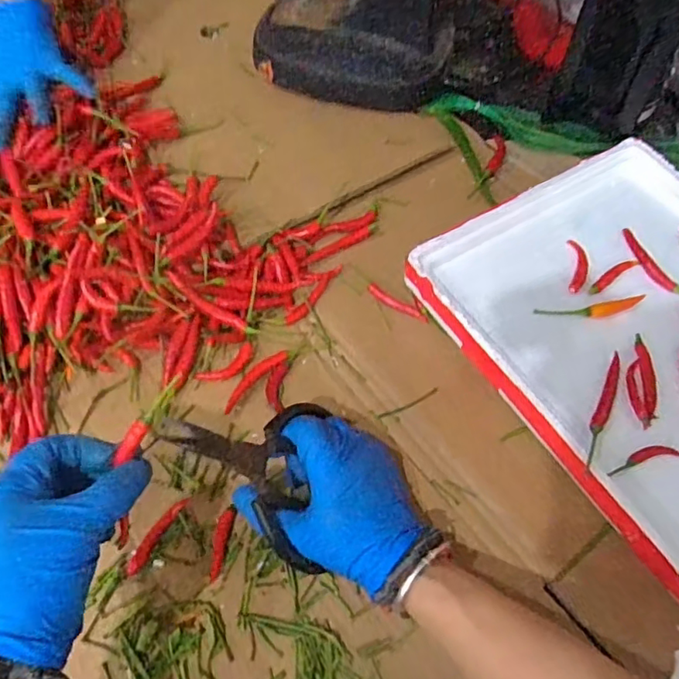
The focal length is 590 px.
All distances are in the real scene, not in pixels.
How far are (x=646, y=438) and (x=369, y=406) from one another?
0.215 m

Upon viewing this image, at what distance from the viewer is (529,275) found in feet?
1.720

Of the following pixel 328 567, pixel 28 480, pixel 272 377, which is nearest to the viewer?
pixel 28 480

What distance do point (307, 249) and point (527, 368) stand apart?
22.6 cm

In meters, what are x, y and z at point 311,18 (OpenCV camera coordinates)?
(-0.030, -0.348, 0.639)

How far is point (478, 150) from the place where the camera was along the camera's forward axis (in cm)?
62.8

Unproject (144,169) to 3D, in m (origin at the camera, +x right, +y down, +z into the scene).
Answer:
(-0.192, -0.168, 0.584)

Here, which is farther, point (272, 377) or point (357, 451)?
point (272, 377)

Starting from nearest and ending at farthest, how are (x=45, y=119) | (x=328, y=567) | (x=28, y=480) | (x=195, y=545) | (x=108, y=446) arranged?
1. (x=28, y=480)
2. (x=108, y=446)
3. (x=328, y=567)
4. (x=195, y=545)
5. (x=45, y=119)

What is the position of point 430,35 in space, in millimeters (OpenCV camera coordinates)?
(97, -322, 622)

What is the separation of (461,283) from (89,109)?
1.327 feet

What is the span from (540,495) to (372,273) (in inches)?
9.55

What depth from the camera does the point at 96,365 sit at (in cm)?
48.2

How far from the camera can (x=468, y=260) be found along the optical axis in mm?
514

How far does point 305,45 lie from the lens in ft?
2.089

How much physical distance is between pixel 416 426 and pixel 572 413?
0.121m

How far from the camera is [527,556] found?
42.7 cm

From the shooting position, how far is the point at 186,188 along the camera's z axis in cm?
57.4

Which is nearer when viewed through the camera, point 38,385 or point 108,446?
point 108,446

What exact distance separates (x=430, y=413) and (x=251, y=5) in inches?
22.72

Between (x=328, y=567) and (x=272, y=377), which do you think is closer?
(x=328, y=567)

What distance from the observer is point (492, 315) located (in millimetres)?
501

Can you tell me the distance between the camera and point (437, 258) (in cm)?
51.0
